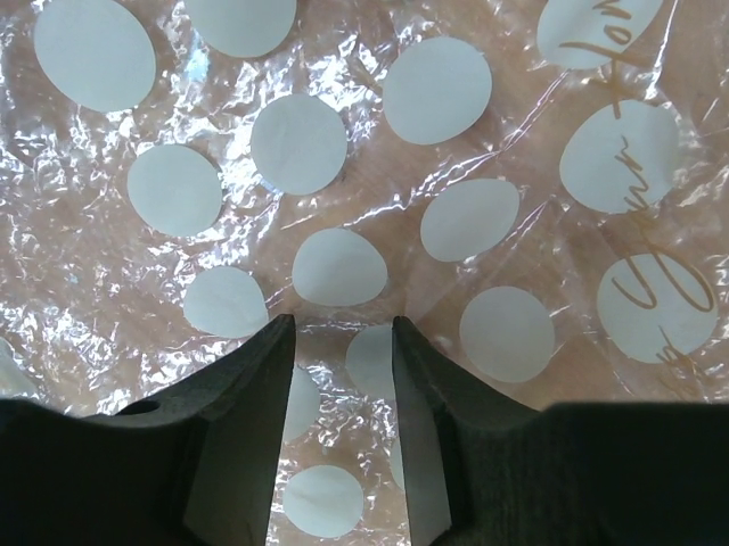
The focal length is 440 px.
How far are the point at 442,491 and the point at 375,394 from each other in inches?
3.90

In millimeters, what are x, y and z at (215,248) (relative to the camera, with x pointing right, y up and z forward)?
(-49, 7, 149)

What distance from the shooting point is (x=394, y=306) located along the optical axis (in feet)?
0.496

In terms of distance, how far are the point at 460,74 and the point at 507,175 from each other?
3.3cm

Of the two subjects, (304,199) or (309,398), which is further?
(309,398)

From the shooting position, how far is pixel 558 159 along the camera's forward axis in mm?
133

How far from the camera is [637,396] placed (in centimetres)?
15.1

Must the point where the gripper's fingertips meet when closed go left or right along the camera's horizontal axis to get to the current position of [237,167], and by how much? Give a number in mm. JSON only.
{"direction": "left", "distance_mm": 33}

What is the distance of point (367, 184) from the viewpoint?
0.458 feet

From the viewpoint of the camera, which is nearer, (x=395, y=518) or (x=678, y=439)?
(x=678, y=439)

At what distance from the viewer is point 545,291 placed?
0.479 ft

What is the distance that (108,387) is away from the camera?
0.169 metres

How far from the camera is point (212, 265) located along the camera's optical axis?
0.151 metres

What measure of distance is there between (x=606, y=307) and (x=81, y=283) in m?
0.181

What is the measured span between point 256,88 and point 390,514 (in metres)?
0.166

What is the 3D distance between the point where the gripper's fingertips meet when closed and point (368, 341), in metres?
0.012

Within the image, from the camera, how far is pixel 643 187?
0.134 metres

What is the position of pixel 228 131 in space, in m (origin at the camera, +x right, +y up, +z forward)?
(-0.041, 0.043, 0.138)

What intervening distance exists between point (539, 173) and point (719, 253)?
6.3 centimetres

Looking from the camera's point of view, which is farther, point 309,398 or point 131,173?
point 309,398

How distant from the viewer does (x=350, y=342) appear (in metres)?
0.156

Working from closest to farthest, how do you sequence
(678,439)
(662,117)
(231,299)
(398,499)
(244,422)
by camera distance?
(678,439)
(244,422)
(662,117)
(231,299)
(398,499)

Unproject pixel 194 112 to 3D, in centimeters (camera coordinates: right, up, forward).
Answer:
(-5.2, 4.9, 13.6)

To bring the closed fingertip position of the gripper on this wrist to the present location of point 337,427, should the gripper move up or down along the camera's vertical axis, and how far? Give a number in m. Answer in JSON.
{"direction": "down", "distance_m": 0.040}

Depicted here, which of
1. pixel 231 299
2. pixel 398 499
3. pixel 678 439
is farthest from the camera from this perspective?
pixel 398 499

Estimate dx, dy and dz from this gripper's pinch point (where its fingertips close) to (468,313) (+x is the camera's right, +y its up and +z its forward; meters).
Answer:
(0.043, 0.005, 0.001)

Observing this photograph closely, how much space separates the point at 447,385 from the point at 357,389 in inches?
3.10
